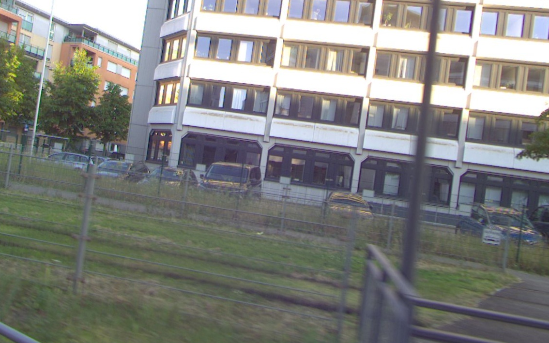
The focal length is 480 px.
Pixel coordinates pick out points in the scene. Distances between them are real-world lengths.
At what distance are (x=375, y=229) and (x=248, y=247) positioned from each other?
219 inches

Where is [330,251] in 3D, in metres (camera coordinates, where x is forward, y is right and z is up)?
(10.66, 1.20, -1.70)

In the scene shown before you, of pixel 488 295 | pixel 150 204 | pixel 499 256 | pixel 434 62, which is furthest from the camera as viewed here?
pixel 499 256

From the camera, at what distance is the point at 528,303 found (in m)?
8.52

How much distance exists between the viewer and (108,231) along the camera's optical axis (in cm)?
856

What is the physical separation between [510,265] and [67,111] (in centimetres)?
2935

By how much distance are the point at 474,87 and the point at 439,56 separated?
29940mm

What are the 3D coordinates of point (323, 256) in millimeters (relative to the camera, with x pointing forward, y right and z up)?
(9683, 944, -1619)

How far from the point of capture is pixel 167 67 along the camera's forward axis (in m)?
33.7

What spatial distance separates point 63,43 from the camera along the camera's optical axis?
62.4m

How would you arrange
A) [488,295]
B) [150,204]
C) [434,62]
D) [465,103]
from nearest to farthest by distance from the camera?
[434,62] < [488,295] < [150,204] < [465,103]

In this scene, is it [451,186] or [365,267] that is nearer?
[365,267]

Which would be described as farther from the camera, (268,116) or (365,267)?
(268,116)

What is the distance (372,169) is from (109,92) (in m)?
40.6

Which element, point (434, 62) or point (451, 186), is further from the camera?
point (451, 186)

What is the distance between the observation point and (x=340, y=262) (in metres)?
9.15

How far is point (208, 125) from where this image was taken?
3173cm

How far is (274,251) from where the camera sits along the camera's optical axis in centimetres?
926

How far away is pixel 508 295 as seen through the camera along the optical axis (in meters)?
8.93

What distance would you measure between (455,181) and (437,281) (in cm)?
2287

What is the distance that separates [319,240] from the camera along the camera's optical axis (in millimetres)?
11999

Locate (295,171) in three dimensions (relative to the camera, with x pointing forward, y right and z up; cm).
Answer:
(3457, 140, 0)

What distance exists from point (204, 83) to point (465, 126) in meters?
16.9
